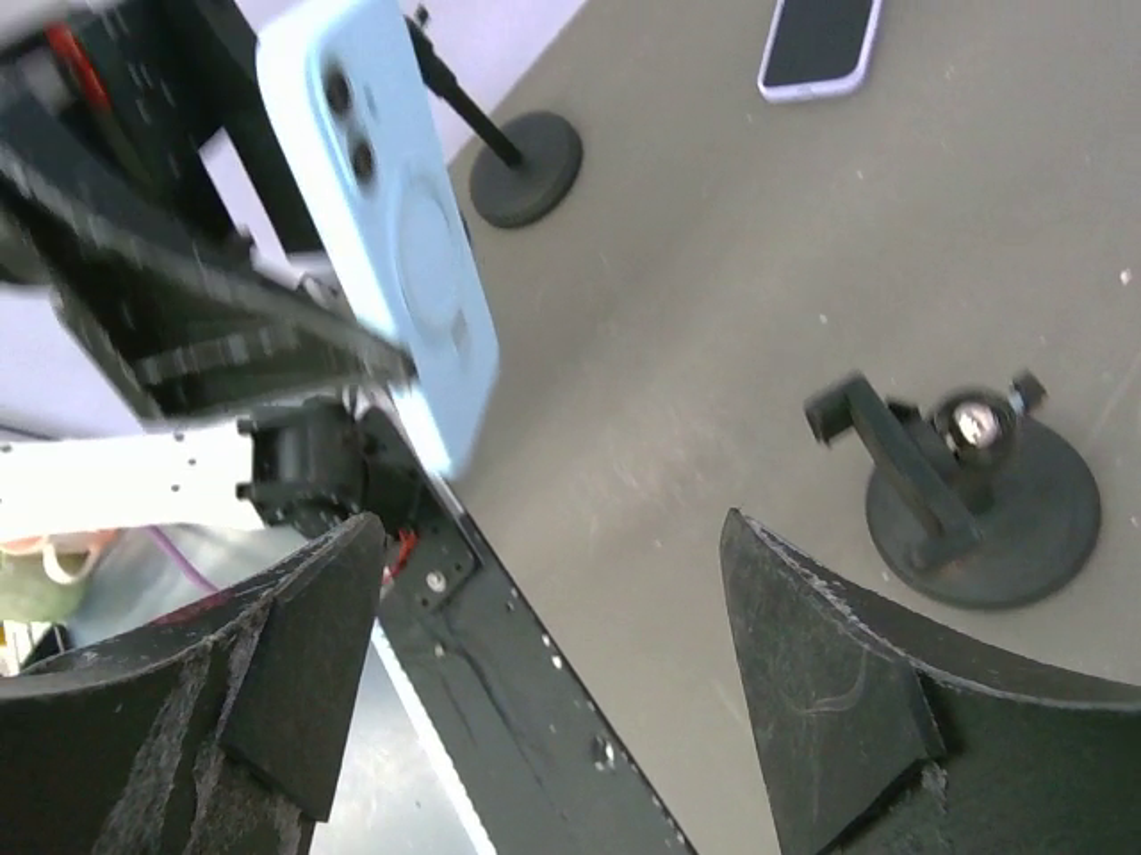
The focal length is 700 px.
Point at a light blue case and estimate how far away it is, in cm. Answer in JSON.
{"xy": [394, 236], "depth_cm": 20.5}
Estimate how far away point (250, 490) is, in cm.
45.9
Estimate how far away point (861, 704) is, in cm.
8.0
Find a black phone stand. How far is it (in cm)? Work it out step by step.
Position in the image: (985, 503)
Edge pixels: (870, 529), (1051, 429)
Span in pixels = √((1051 - 870)² + (529 - 429)²) = 207 px
Actual span ≈ 10.6 cm
Depth = focal length · actual span / span in pixels = 700 · 10.6 / 207 = 35.8 cm
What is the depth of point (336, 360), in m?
0.211
